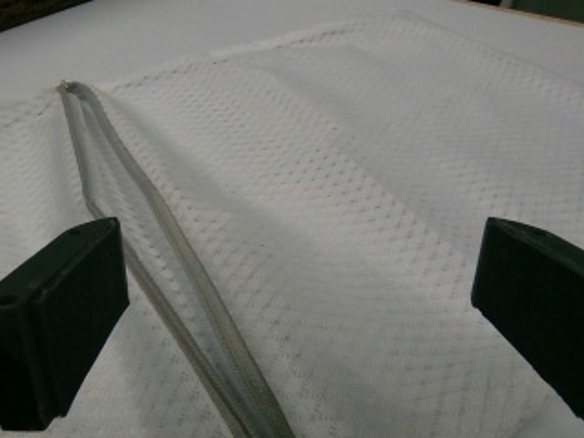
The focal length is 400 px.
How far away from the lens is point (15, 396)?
0.194 feet

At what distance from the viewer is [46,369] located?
61 millimetres

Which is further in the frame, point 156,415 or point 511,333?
point 156,415

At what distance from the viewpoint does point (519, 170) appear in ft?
0.728

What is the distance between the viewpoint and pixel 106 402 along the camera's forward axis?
130 mm

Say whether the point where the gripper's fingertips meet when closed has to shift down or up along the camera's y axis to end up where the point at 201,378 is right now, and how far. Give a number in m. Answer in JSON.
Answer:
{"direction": "down", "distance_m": 0.049}

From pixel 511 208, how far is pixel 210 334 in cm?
15.7

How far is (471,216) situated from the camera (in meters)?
0.197

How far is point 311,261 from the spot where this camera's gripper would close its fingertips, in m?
0.061

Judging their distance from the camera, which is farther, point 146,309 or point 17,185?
point 17,185

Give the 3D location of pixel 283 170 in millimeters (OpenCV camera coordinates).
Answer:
(-5, -26, 213)

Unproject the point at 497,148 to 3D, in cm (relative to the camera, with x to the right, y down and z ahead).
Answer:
(11.7, -4.0, 23.4)

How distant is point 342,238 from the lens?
0.602 feet

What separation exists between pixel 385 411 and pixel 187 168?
0.473 ft

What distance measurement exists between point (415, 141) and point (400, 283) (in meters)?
0.102

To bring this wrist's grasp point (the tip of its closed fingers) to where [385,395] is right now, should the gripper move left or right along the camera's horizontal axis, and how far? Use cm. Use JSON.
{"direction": "right", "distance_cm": 3.1}

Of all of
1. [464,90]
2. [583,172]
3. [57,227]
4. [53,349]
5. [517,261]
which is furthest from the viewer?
[464,90]

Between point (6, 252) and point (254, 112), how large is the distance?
0.156 meters

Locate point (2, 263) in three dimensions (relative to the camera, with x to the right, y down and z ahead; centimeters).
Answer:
(-12.5, 1.9, 16.2)

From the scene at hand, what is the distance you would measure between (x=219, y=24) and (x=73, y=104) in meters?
0.164

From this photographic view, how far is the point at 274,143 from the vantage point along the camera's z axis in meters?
0.229

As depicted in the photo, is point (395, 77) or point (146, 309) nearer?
point (146, 309)

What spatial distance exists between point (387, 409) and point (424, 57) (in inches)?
10.41

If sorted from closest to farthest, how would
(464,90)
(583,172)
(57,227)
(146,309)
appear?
(146,309), (57,227), (583,172), (464,90)

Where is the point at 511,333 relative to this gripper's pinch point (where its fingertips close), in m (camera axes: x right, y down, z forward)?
(0.046, 0.018, -0.025)

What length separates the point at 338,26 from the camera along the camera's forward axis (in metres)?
0.343

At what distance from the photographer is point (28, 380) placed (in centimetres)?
5.8
